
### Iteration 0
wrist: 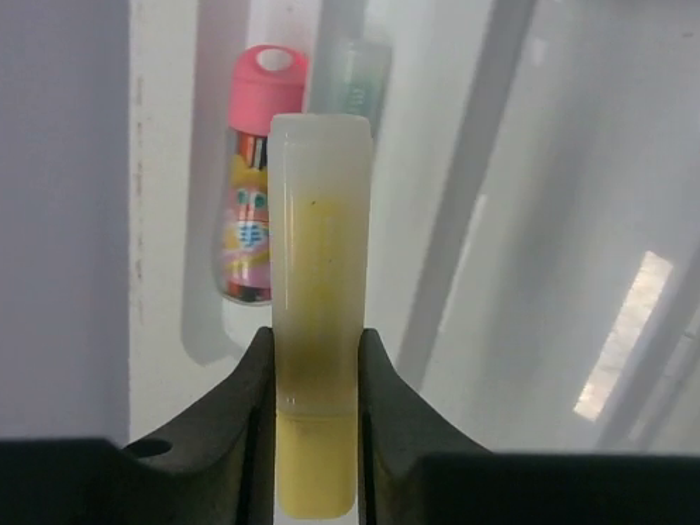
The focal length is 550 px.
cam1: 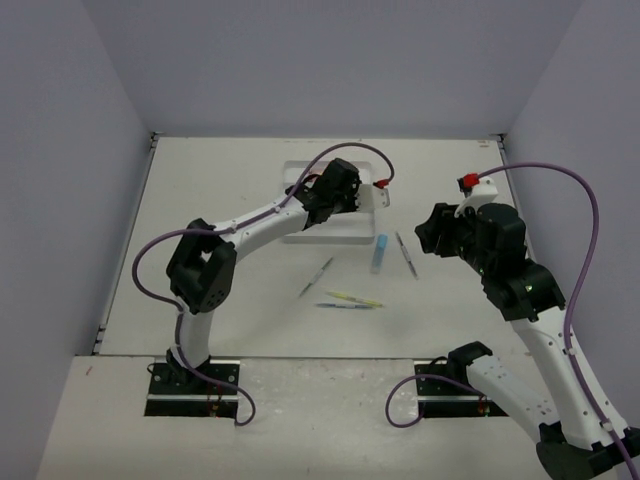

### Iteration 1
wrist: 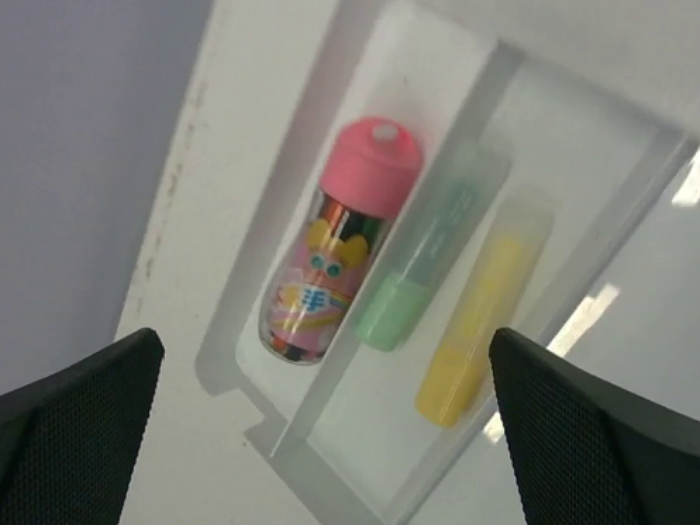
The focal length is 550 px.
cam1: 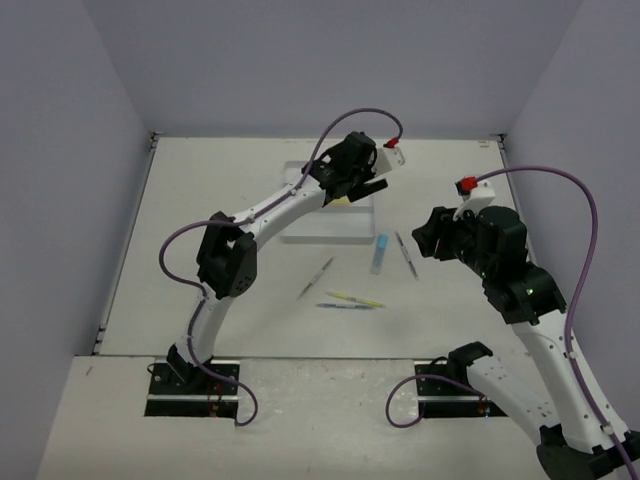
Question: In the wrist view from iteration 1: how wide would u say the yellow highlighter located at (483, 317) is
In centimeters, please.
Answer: 2.5 centimeters

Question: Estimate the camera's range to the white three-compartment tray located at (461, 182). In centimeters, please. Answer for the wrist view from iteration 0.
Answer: 23.6 centimeters

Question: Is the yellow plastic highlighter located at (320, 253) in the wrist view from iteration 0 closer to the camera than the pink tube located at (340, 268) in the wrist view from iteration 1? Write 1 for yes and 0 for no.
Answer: 1

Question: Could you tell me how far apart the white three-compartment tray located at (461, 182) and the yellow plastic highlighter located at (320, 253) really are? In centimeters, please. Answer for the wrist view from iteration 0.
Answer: 11.9 centimeters

